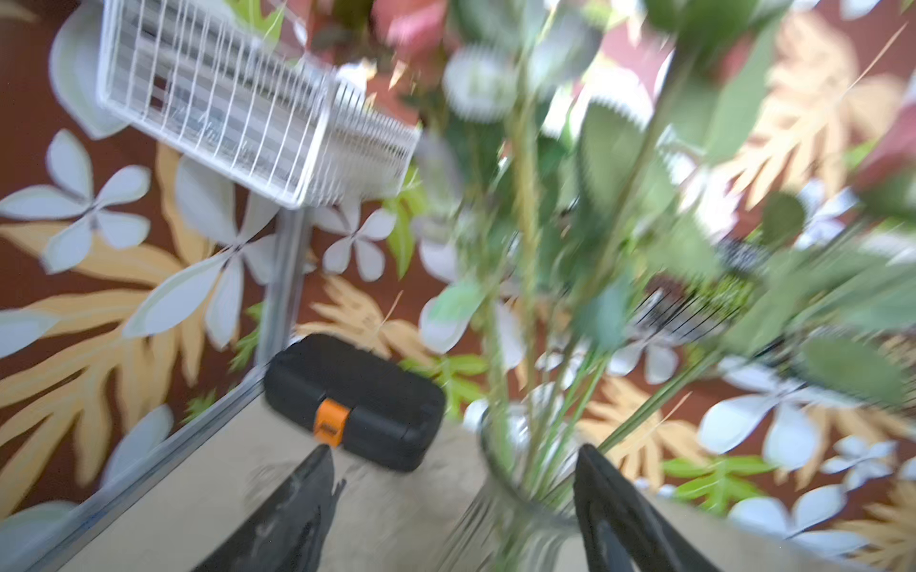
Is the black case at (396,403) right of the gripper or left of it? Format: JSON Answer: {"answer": "left"}
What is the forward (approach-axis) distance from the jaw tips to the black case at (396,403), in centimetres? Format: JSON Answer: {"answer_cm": 25.6}
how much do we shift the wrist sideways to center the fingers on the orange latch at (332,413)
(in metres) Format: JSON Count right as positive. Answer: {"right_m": -0.156}
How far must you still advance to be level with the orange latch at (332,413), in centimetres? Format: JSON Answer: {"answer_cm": 22.8}
